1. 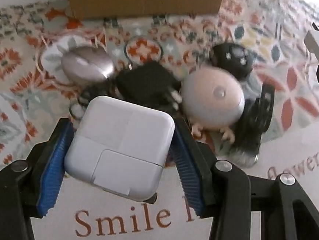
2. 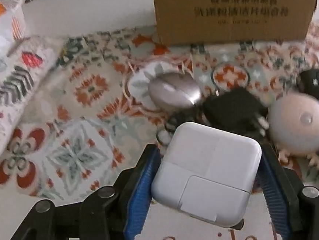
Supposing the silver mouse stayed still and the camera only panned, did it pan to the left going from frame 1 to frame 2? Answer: yes
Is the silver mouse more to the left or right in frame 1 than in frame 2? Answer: left
